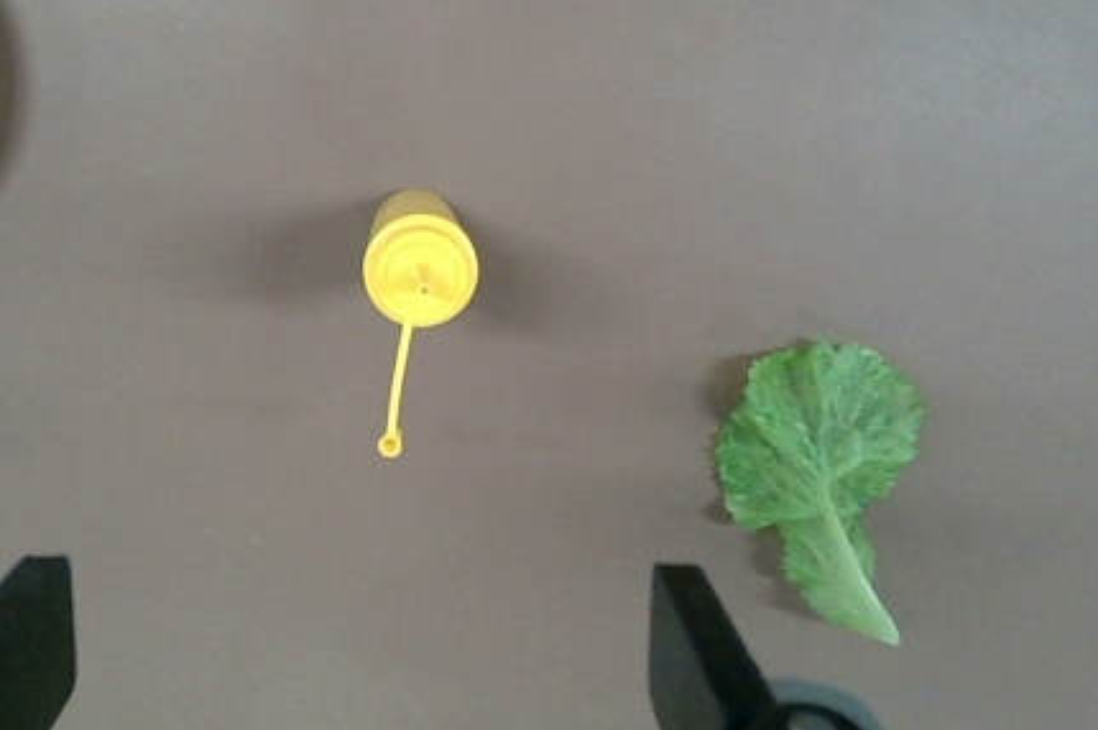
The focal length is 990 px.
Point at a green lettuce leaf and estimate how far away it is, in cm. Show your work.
Position in the image: (818, 440)
Edges: (802, 594), (830, 342)
Size in the image = √((830 − 802)² + (594 − 342)²) = 254 px
Actual size ≈ 14.5 cm
Depth = focal length × actual size / size in the image = 990 × 14.5 / 254 = 56.5 cm
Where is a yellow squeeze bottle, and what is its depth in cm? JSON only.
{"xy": [420, 271], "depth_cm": 40.0}
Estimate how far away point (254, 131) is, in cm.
54.2
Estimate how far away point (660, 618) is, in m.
0.142
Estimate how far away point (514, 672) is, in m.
0.587
